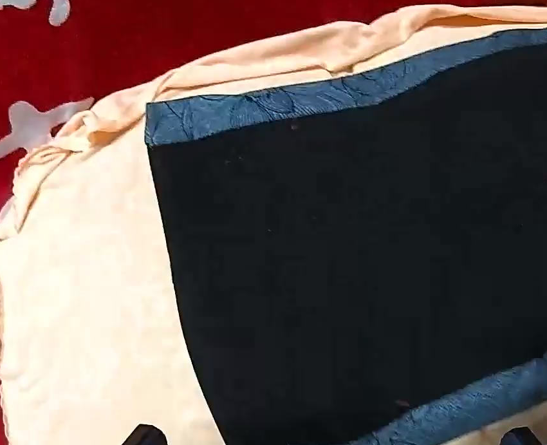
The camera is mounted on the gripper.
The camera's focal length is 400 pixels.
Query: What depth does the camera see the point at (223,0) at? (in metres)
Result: About 0.404 m.
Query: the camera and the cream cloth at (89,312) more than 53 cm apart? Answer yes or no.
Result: No.
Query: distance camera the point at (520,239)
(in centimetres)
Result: The point at (520,239) sits about 28.7 cm away.
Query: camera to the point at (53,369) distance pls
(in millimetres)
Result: Roughly 324 mm from the viewpoint.
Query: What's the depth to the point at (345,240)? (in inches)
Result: The point at (345,240) sits about 12.4 in away.
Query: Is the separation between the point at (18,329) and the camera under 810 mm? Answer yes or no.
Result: Yes.
